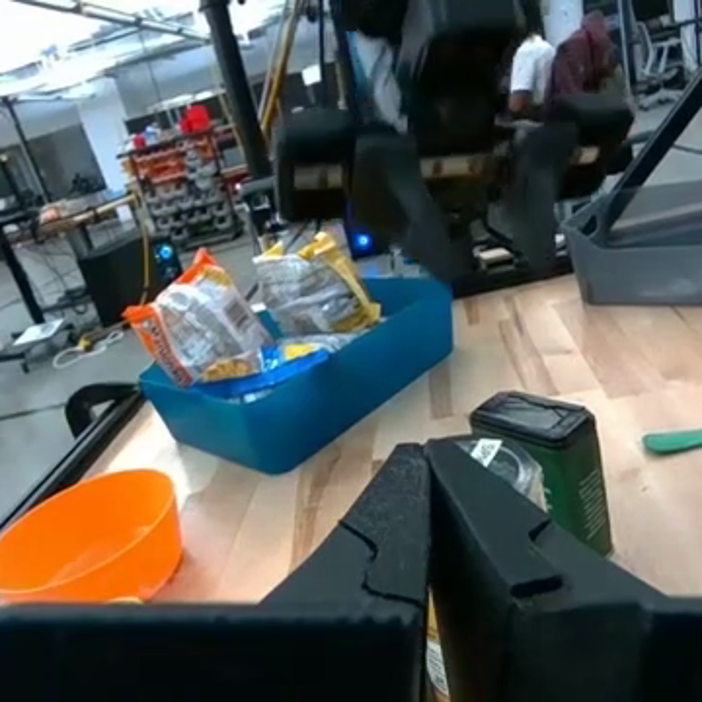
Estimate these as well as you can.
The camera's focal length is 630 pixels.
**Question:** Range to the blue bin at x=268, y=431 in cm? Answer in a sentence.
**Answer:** In camera coordinates, the blue bin at x=268, y=431 has a depth of 46.6 centimetres.

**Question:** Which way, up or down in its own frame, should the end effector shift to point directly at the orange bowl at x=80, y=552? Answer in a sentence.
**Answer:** In the end effector's frame, the vertical direction toward the orange bowl at x=80, y=552 is down.

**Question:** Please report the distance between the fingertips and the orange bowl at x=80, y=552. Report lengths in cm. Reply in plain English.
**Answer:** Distance from the fingertips to the orange bowl at x=80, y=552: 39.9 centimetres.

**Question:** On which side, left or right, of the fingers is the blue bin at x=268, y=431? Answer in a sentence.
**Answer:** From the hand's current position, the blue bin at x=268, y=431 is to the left.

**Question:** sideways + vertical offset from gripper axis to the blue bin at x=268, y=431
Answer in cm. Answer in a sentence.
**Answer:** The in-plane displacement from the gripper axis to the blue bin at x=268, y=431 amounts to 8.1 centimetres left and 15.5 centimetres down.

